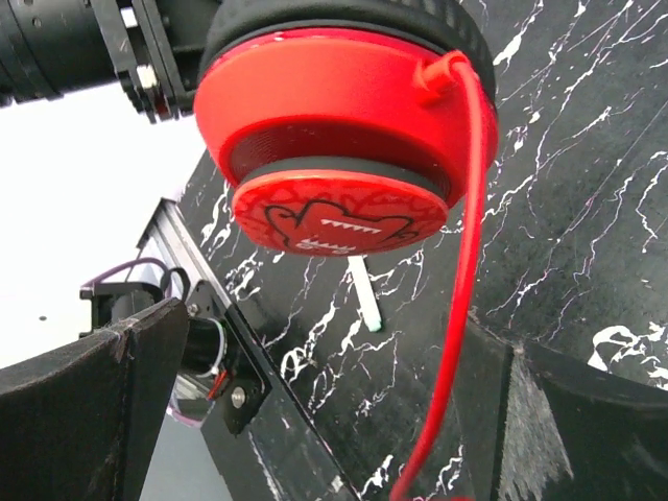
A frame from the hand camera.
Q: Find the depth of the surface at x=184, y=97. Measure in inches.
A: 8.6 in.
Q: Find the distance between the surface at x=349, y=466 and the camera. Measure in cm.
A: The surface at x=349, y=466 sits about 35.5 cm away.
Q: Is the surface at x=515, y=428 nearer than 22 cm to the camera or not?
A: Yep
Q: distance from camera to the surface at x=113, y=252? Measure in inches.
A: 28.0 in or so.
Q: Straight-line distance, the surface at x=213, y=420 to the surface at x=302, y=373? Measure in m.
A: Roughly 0.146 m.
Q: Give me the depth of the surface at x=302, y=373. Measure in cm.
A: Estimated at 41.8 cm.
